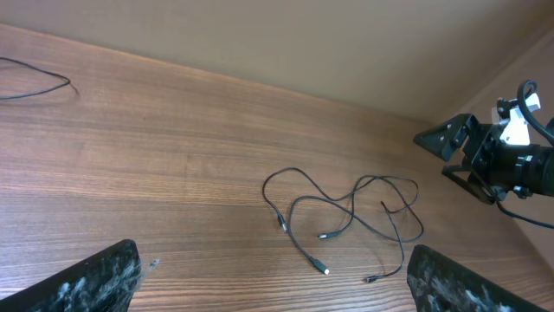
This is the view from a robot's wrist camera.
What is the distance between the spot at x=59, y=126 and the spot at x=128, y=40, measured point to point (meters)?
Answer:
0.268
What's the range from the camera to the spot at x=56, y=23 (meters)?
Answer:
0.563
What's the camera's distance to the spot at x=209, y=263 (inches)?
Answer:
16.1
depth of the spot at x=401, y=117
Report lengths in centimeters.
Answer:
97.2
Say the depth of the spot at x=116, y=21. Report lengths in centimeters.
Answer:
58.3
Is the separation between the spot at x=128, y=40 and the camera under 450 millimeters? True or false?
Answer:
False.
